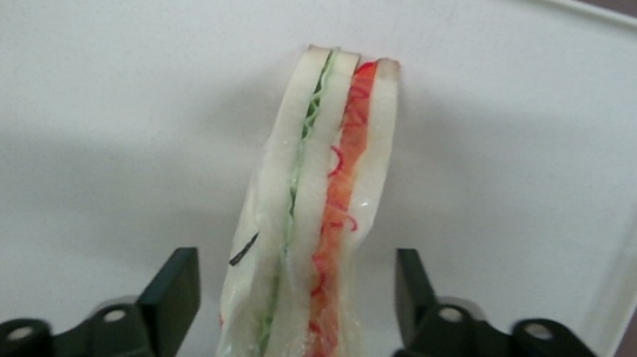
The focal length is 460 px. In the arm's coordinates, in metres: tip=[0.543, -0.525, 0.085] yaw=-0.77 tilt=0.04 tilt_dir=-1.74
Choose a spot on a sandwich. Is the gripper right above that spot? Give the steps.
Sandwich: at (324, 206)
Where the gripper would land: (301, 245)
Error right in the image: about 0.009 m
Error up in the image: about 0.015 m
Image right, in the arm's axes = (cos(yaw), sin(yaw)) = (cos(-0.77), sin(-0.77)) = (0.718, -0.696)
Image up, in the arm's axes = (-sin(yaw), cos(yaw)) = (0.696, 0.718)
Move = error right * image right + error up * image up = 0.009 * (0.718, -0.696) + 0.015 * (0.696, 0.718) = (0.017, 0.005) m
Goal = tip + move = (0.543, -0.525) + (0.017, 0.005) = (0.560, -0.520) m
Distance to move = sqrt(0.017^2 + 0.005^2) = 0.018 m
Lined up (within 0.02 m)? 0.018 < 0.02, so yes
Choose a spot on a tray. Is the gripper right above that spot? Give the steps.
Tray: at (107, 65)
Where the gripper would land: (301, 245)
Error right in the image: about -0.096 m
Error up in the image: about 0.066 m
Image right, in the arm's axes = (cos(yaw), sin(yaw)) = (cos(-0.77), sin(-0.77)) = (0.718, -0.696)
Image up, in the arm's axes = (-sin(yaw), cos(yaw)) = (0.696, 0.718)
Move = error right * image right + error up * image up = -0.096 * (0.718, -0.696) + 0.066 * (0.696, 0.718) = (-0.023, 0.114) m
Goal = tip + move = (0.543, -0.525) + (-0.023, 0.114) = (0.520, -0.411) m
Distance to move = sqrt((-0.023)^2 + 0.114^2) = 0.116 m
Lined up (within 0.02 m)? 0.116 >= 0.02, so no
